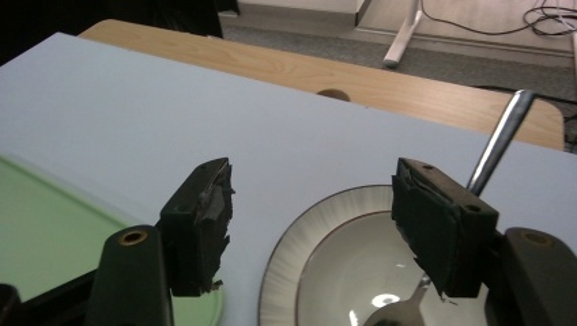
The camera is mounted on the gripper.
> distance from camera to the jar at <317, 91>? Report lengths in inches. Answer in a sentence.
I can't see the jar here.
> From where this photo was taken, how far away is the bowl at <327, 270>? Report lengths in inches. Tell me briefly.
About 7.0 in.
